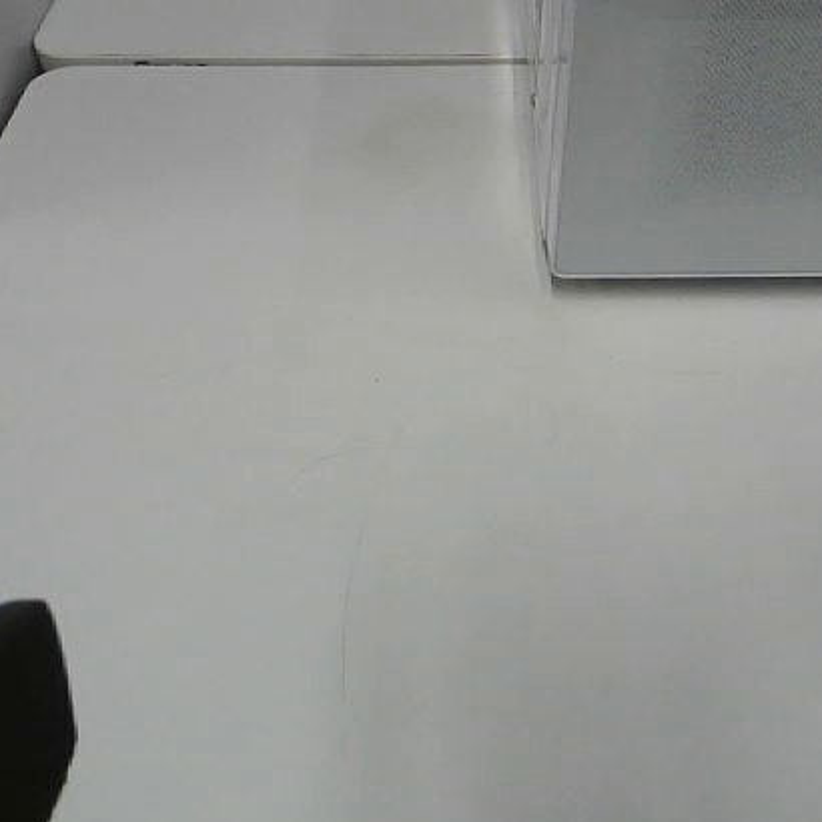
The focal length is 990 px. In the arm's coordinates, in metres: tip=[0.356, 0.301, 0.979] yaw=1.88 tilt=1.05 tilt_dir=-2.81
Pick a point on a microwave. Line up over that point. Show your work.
Microwave: at (726, 139)
Going straight down, the gripper lands: below the picture
Offset right in the picture ≈ 0.124 m
Offset up in the picture ≈ 0.355 m
Picture right, in the arm's axes = (cos(yaw), sin(yaw)) = (cos(1.88), sin(1.88)) = (-0.304, 0.953)
Picture up, in the arm's axes = (-sin(yaw), cos(yaw)) = (-0.953, -0.304)
Move = offset right × picture right + offset up × picture up = 0.124 × (-0.304, 0.953) + 0.355 × (-0.953, -0.304) = (-0.376, 0.010) m
New position = tip + move = (0.356, 0.301) + (-0.376, 0.010) = (-0.020, 0.311) m
Length of the move = √((-0.376)² + 0.010²) = 0.376 m
Lined up to begin with (within 0.02 m)? 0.376 ≥ 0.02, so no
